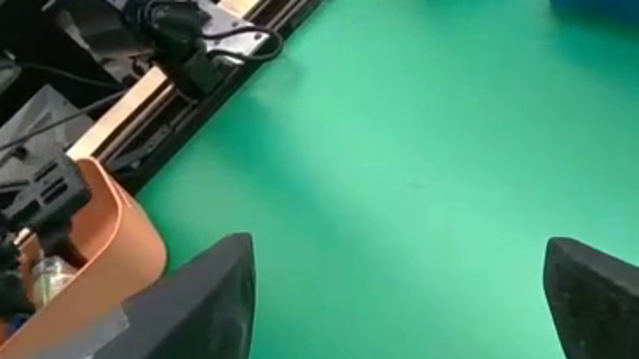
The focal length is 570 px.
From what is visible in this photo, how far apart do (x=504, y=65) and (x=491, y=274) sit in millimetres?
193

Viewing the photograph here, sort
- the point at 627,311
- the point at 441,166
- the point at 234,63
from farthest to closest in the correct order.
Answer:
the point at 234,63 > the point at 441,166 > the point at 627,311

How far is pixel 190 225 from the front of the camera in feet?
1.85

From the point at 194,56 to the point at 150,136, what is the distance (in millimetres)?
113

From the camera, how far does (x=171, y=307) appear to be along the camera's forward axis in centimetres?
7.5

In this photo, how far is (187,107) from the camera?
0.65m

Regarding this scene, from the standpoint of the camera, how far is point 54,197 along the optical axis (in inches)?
18.26

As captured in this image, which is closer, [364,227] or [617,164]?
[617,164]

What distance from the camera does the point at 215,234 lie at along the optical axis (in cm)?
54.0

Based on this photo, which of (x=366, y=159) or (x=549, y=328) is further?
(x=366, y=159)

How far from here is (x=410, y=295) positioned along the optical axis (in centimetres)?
40.7

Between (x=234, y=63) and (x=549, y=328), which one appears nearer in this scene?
(x=549, y=328)

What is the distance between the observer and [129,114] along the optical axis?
0.72 m

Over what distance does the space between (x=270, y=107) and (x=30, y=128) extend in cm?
53.1

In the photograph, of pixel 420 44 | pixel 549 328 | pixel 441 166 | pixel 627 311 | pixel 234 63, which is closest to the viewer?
pixel 627 311

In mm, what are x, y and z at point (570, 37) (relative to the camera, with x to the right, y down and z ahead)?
(210, -119, 460)

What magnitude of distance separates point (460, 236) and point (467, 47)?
7.62 inches

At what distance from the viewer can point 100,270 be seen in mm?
453

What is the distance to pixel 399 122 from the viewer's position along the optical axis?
502 millimetres

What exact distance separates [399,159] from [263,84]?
22.0 centimetres

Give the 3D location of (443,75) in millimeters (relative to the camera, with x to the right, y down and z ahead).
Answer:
(113, -94, 507)

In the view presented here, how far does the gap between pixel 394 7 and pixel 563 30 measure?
0.19 metres

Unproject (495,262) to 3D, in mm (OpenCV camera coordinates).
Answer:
(122, 57, 388)
